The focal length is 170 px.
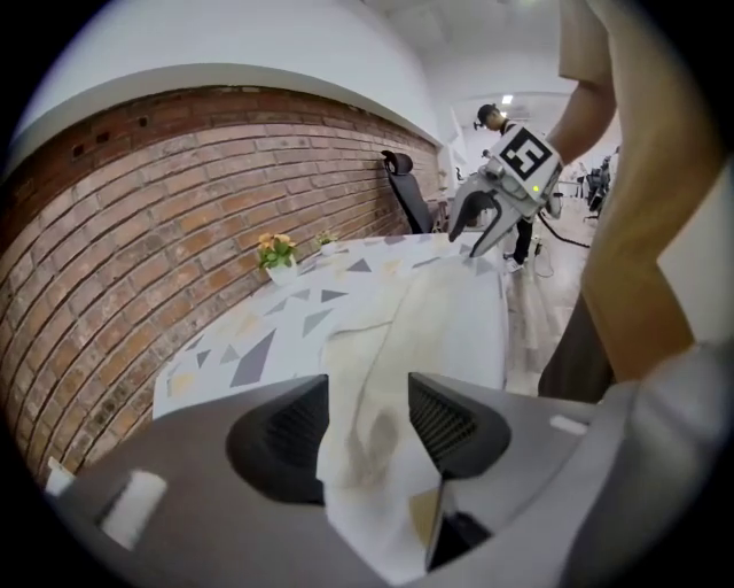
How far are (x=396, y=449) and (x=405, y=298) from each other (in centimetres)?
20.4

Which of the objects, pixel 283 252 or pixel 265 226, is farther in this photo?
pixel 265 226

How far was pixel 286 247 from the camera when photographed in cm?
41.0

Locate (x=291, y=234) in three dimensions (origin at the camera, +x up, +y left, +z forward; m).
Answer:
(0.208, 0.279, 0.572)

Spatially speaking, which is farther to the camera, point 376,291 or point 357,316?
point 376,291

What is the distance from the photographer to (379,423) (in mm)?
127

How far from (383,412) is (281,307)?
0.31 meters

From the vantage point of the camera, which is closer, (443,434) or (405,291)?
(443,434)

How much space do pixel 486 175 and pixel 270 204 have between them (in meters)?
0.59

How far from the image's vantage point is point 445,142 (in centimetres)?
189.0

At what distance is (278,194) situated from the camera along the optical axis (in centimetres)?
50.1

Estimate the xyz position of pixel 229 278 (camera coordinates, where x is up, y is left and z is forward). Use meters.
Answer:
(0.041, 0.406, 0.419)

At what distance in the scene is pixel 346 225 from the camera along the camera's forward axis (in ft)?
2.60

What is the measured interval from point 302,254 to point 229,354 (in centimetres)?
44.5

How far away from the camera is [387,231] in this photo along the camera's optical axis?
109.7cm

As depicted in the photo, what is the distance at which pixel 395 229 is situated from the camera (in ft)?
3.89

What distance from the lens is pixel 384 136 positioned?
962 mm
